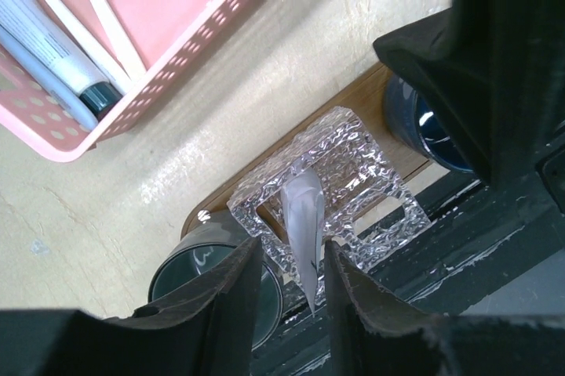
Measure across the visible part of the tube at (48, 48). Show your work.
Actual size: about 2.7 cm
Endpoints: (38, 59), (63, 33)
Size in pixels = sqrt((63 - 38)^2 + (59 - 33)^2) = 36 px
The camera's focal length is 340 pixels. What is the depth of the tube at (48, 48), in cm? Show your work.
Distance from the camera = focal length * actual size / size in pixels = 340 * 2.7 / 36 = 25.5 cm
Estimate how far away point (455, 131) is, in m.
0.126
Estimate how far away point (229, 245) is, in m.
0.216
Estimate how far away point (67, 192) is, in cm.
31.2
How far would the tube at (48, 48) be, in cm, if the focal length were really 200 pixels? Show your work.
Distance from the camera = focal length * actual size / size in pixels = 200 * 2.7 / 36 = 15.0 cm
